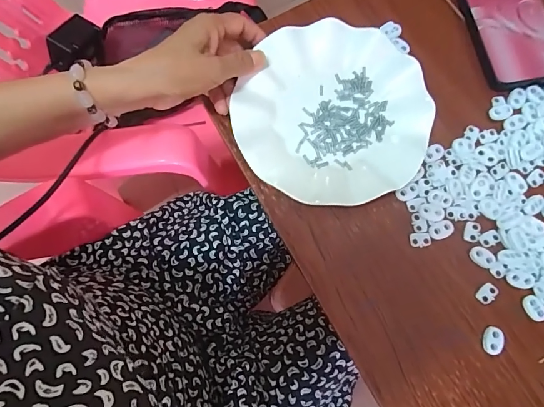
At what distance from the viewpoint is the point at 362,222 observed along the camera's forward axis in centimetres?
35.4

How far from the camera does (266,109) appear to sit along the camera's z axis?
1.231 feet

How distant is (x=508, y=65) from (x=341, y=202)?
22.8cm

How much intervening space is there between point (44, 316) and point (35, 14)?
1.973ft

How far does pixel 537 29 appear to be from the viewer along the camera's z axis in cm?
38.9

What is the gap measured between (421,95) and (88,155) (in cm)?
35.5

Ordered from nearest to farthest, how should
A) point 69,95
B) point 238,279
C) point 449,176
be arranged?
point 69,95 → point 449,176 → point 238,279

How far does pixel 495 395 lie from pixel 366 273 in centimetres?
14.5

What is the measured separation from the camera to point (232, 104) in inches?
14.09

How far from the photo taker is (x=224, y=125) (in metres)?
0.38

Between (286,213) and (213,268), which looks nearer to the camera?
(286,213)

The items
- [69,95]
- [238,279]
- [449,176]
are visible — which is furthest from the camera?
[238,279]

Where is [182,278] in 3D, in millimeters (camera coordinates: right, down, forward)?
(-107, 89, 450)

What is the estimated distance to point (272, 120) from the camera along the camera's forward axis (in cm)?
37.4

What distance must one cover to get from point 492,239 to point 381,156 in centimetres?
12.6

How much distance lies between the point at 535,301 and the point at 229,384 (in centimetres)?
29.9

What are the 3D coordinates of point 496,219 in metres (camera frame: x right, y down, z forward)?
(0.207, 0.015, 0.347)

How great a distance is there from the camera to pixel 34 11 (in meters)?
0.60

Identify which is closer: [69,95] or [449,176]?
[69,95]

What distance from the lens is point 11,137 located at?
1.060 ft

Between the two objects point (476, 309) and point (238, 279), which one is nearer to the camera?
point (476, 309)

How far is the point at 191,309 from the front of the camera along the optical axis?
1.414 feet

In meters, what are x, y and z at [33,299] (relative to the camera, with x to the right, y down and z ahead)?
(-0.131, 0.053, 0.208)
